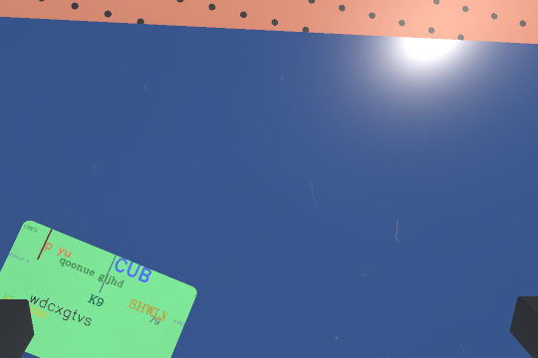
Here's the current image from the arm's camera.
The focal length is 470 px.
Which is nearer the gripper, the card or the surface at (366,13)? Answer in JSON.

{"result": "card"}

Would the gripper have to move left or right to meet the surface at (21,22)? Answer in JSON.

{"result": "left"}

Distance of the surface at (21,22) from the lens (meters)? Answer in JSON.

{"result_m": 0.227}

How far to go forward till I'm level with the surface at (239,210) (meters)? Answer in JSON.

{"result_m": 0.120}

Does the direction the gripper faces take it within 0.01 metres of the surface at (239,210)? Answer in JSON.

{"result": false}

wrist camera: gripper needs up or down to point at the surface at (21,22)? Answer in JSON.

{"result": "up"}

